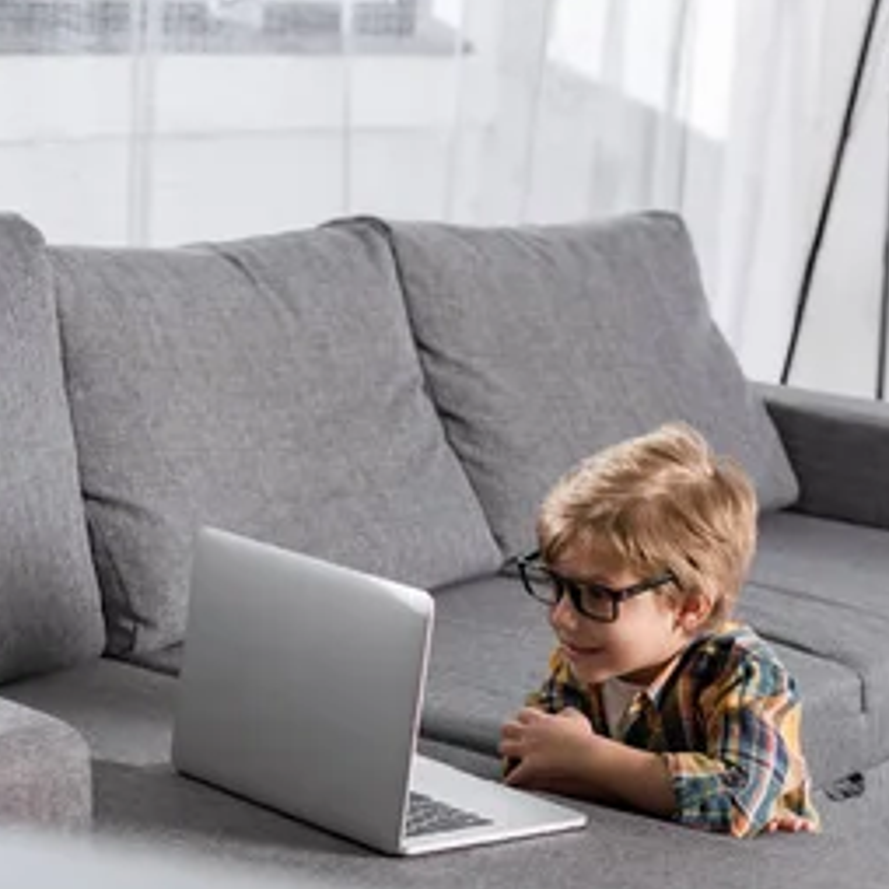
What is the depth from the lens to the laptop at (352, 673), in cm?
261.7
